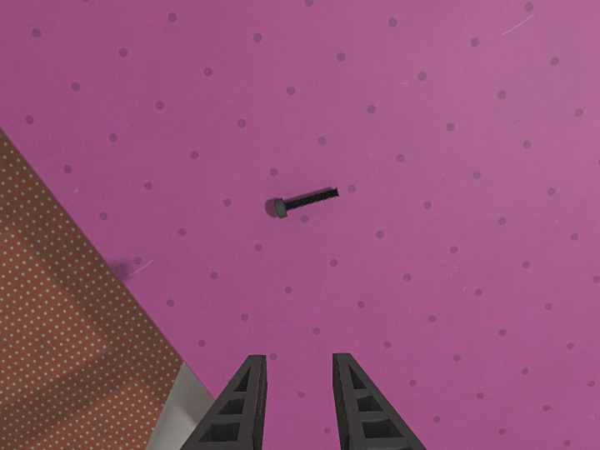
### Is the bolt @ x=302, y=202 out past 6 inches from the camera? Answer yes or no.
Yes

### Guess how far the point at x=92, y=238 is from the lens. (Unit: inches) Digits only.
14.4

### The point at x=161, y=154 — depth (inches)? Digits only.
13.8

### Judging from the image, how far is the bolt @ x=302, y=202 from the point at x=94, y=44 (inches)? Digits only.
7.4

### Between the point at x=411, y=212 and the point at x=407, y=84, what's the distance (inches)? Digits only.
3.8

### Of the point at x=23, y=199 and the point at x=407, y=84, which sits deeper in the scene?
point at x=23, y=199

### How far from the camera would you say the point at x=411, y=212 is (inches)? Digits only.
14.4

